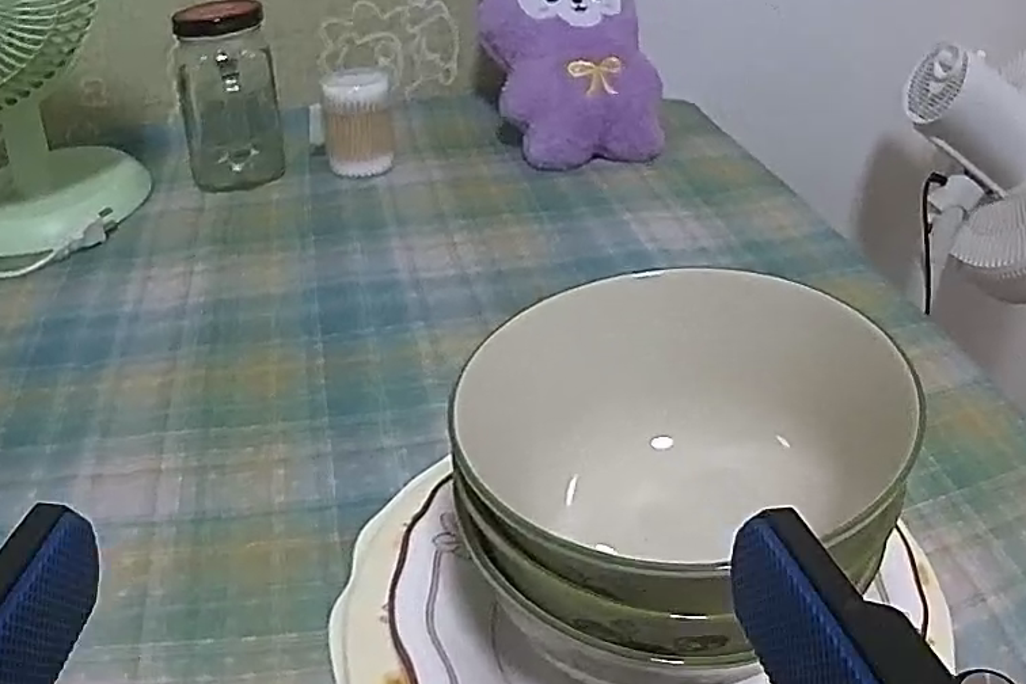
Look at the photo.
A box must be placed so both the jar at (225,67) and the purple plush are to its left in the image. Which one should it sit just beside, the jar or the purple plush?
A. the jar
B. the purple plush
B. the purple plush

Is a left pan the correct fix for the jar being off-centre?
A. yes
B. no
A. yes

